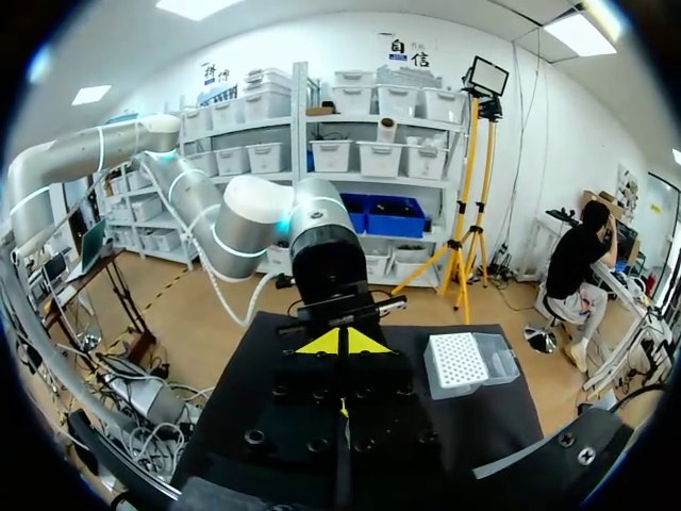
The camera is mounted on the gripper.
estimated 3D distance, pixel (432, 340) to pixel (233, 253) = 0.40m
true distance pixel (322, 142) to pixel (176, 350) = 1.82m
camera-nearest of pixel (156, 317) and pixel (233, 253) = Pixel (233, 253)
